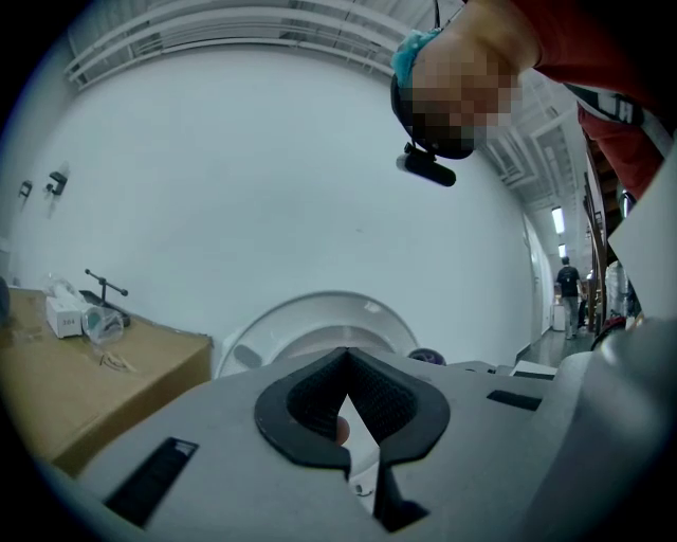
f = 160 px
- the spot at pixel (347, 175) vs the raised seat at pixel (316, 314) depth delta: 32.6 cm
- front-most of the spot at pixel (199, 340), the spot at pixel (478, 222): the spot at pixel (199, 340)
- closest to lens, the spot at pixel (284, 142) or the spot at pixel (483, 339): the spot at pixel (284, 142)
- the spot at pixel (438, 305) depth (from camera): 60.8 cm
